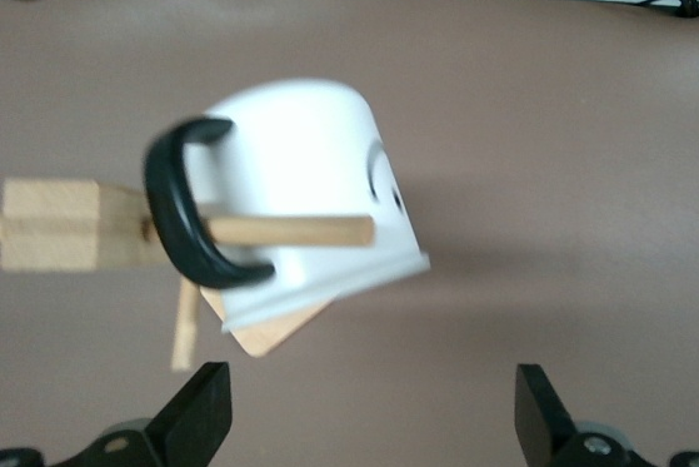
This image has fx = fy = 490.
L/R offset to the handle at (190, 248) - Left 6 cm.
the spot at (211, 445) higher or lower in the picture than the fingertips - Lower.
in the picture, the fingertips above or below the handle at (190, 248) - Below.
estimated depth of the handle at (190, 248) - 15 cm.
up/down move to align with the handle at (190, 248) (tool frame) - Up 5 cm.
